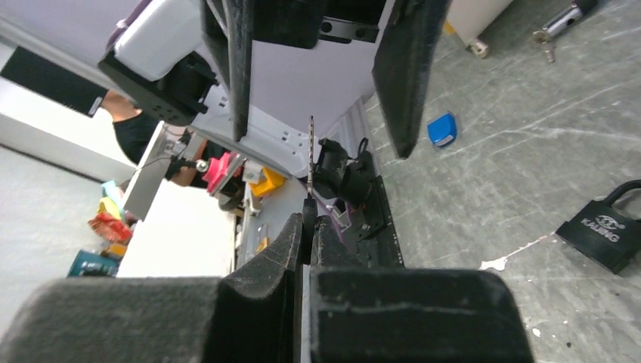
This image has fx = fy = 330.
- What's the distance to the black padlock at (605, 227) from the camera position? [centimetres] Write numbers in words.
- Thirty centimetres
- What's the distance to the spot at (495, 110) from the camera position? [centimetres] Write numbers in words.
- Forty-nine centimetres
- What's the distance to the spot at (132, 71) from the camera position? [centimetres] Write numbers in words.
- Thirty-nine centimetres
